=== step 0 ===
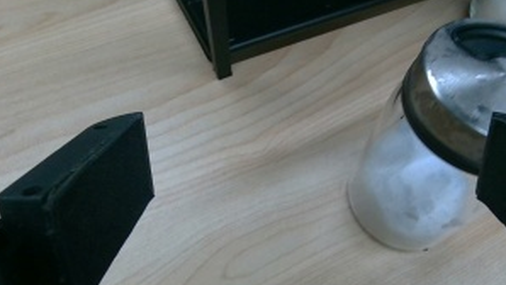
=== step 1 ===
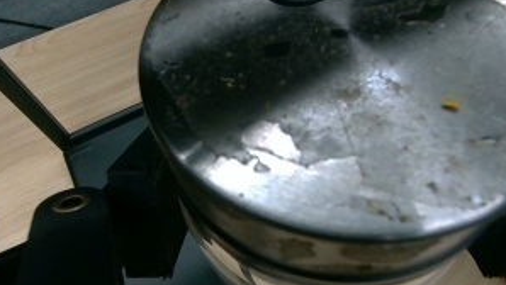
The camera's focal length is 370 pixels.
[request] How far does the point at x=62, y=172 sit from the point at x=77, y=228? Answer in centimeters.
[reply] 24.0 cm
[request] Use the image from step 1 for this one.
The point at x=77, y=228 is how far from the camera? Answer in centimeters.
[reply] 6.6 cm
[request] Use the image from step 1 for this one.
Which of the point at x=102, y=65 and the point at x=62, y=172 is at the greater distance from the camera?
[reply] the point at x=102, y=65
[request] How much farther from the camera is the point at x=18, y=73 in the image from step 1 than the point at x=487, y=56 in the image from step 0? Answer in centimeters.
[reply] 22.8 cm
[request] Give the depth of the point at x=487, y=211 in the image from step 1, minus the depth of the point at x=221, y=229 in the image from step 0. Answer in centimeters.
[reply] -14.7 cm
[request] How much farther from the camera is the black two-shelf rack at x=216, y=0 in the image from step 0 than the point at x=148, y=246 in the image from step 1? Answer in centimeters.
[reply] 11.0 cm
